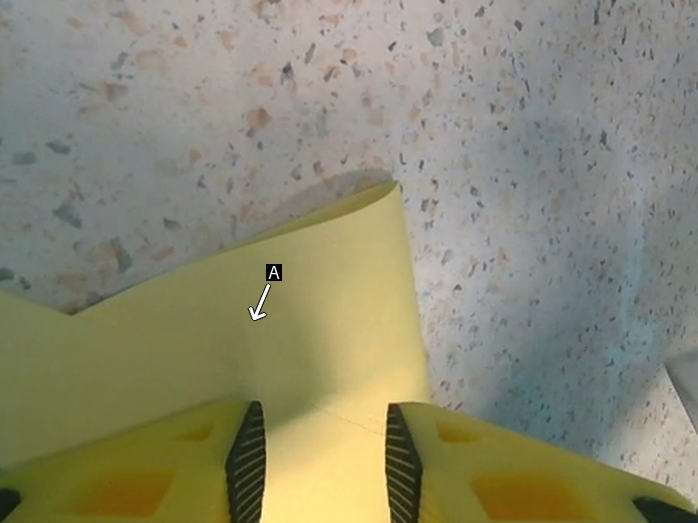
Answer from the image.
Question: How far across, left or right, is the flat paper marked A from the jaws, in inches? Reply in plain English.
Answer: Measured left/right from the fingertips, the flat paper marked A sits 0.4 inches to the left.

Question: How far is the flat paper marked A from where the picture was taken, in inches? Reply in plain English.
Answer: The depth at the flat paper marked A is 3.7 inches.

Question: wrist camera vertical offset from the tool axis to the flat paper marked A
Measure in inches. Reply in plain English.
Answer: In the wrist view, the vertical jog that puts the tool tip in line with the flat paper marked A is 0.6 inches up.

